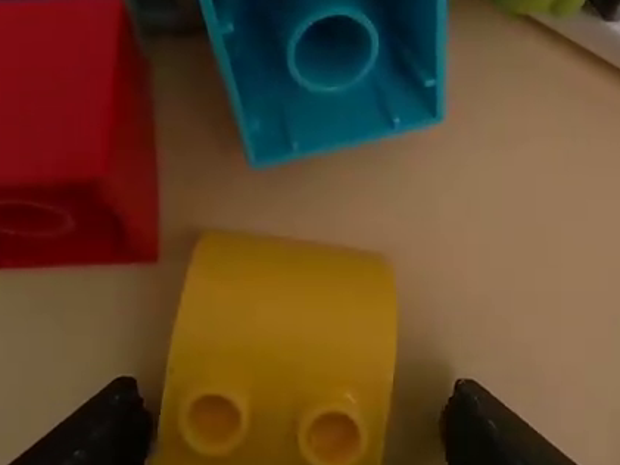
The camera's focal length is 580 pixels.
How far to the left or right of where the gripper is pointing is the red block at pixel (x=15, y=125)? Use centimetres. 3.3 cm left, approximately.
